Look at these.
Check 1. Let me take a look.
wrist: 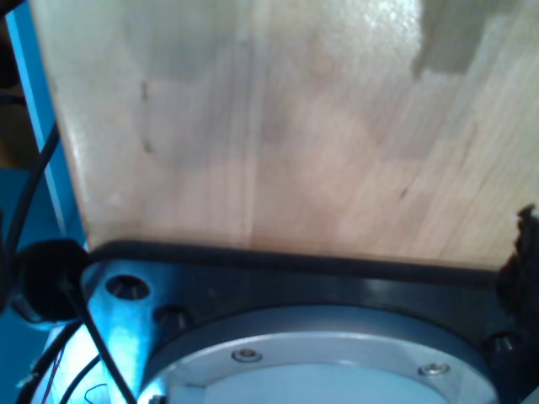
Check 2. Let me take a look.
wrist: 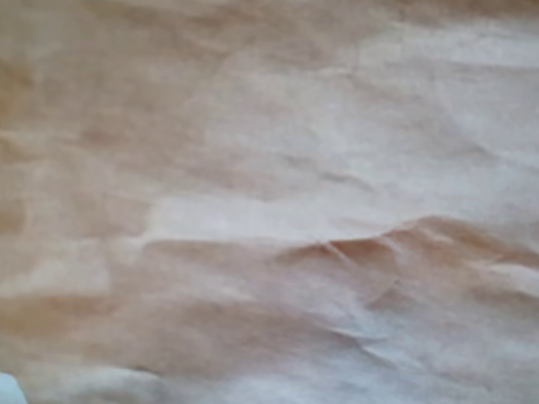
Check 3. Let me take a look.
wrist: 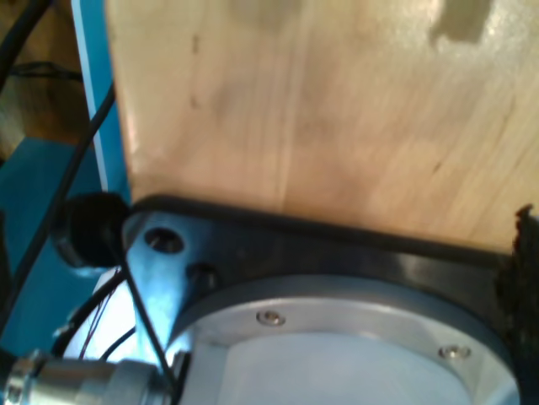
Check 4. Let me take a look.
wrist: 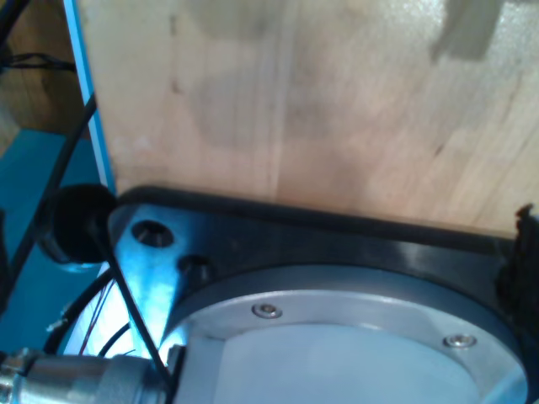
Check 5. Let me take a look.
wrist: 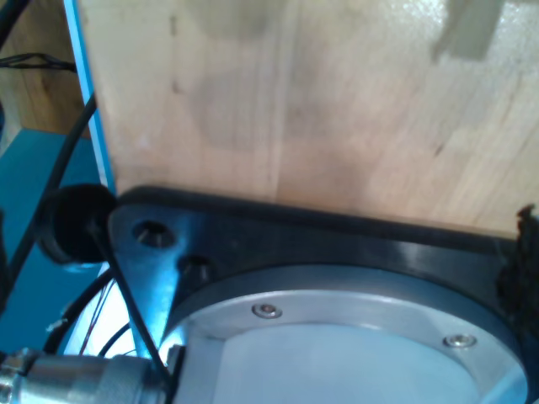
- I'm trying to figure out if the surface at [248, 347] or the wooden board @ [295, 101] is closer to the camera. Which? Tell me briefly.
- the wooden board @ [295, 101]
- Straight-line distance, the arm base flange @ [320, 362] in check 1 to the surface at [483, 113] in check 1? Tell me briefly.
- Roughly 8.0 cm.
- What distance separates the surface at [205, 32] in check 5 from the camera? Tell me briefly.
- I'd say 9.5 cm.
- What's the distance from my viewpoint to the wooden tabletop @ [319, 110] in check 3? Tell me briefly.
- Looks like 10.9 cm.
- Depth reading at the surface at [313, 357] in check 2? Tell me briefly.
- It's 27.8 cm away.
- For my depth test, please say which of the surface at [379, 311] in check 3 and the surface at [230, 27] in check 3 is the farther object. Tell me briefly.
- The surface at [379, 311] in check 3 sits farther back.
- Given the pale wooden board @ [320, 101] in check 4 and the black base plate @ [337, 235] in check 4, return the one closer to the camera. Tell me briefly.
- the pale wooden board
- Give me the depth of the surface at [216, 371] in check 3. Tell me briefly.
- About 15.2 cm.
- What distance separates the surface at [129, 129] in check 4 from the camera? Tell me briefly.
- Maybe 11.6 cm.
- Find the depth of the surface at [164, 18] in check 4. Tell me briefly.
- Estimated at 9.4 cm.
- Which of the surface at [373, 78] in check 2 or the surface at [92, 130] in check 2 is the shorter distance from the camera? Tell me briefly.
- The surface at [373, 78] in check 2 is closer to the camera.
